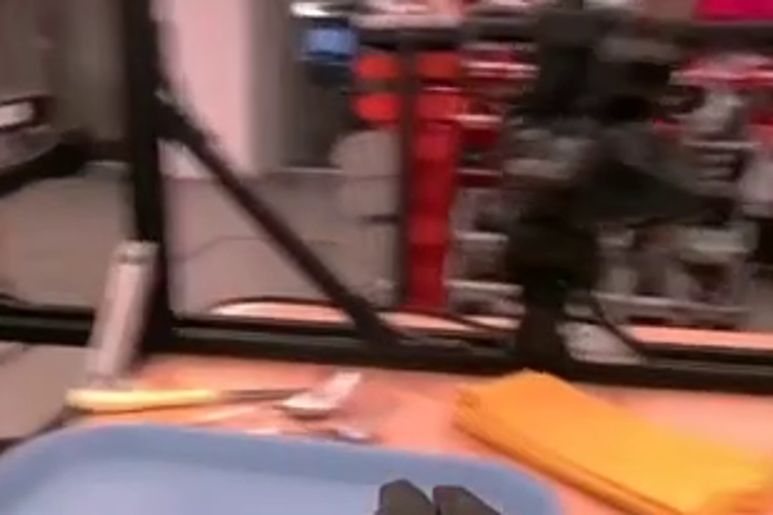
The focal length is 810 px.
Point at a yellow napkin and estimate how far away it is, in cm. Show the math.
Pixel: (684, 478)
Edge pixels: (461, 398), (764, 509)
Size in pixels = √((764 − 461)² + (509 − 398)²) = 323 px
Physical size ≈ 21.8 cm
Depth = focal length × physical size ÷ size in pixels = 810 × 21.8 ÷ 323 = 54.7 cm
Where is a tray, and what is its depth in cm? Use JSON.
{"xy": [123, 501], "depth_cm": 48.7}
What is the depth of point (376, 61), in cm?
249.8
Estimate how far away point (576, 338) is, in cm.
71.4
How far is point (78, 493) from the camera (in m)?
0.495
